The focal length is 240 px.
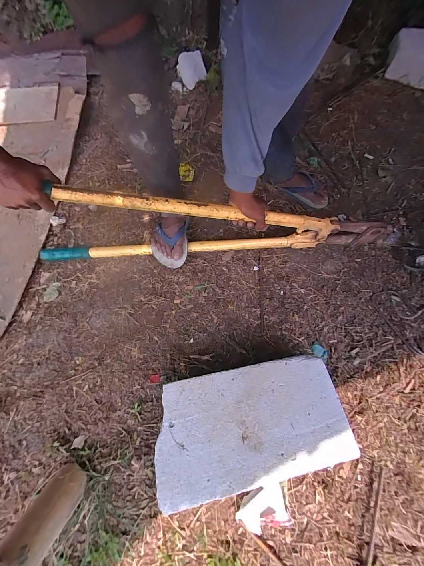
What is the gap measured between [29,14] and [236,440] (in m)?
1.763

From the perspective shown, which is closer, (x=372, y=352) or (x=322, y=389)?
(x=322, y=389)

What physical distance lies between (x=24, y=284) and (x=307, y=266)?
82.9 centimetres

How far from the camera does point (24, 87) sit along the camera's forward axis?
100.5 centimetres

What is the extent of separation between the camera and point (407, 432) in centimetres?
52.7

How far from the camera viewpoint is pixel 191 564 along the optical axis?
43.1 centimetres

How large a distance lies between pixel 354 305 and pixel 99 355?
27.36 inches

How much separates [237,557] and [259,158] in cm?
73.5

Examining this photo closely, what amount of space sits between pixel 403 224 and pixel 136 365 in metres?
0.929

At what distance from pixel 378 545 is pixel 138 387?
552 millimetres

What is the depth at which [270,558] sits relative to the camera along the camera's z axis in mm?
439

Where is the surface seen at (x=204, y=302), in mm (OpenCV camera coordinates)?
(-21, 56, 674)

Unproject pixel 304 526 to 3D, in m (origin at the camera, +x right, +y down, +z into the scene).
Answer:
(0.177, 0.467, 0.459)

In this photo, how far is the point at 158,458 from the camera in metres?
0.417

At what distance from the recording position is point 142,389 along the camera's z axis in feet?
1.829

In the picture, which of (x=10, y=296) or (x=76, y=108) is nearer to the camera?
(x=10, y=296)

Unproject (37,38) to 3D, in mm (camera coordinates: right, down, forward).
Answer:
(-766, -1071, 1049)

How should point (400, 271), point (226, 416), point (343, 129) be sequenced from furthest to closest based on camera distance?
1. point (343, 129)
2. point (400, 271)
3. point (226, 416)

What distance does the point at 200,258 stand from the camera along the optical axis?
2.415 feet

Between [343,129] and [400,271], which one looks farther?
[343,129]

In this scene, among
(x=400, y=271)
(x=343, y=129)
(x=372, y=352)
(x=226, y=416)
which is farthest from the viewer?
(x=343, y=129)

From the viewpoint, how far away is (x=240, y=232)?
770 millimetres

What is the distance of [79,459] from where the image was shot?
48.1cm
